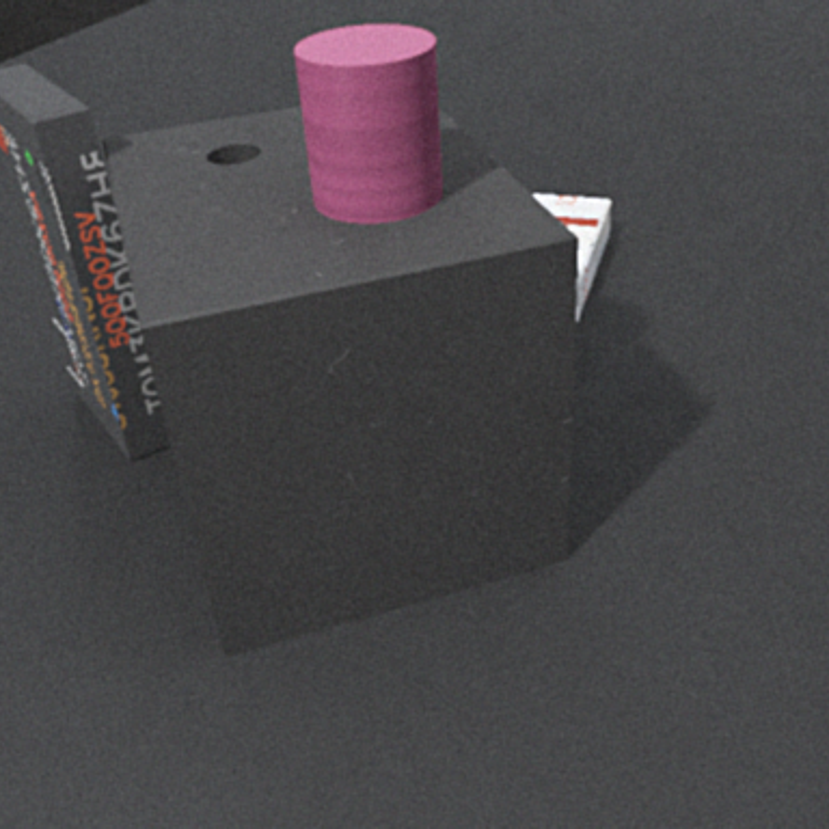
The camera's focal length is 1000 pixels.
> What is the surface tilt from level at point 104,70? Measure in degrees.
0 deg.
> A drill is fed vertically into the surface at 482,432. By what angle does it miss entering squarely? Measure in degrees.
90 deg.
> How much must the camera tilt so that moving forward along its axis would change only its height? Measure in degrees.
54 deg.
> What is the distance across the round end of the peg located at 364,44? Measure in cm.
2 centimetres.
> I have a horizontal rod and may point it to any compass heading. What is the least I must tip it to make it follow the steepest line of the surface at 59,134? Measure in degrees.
90 deg.
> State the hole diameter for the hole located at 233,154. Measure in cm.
1 centimetre.
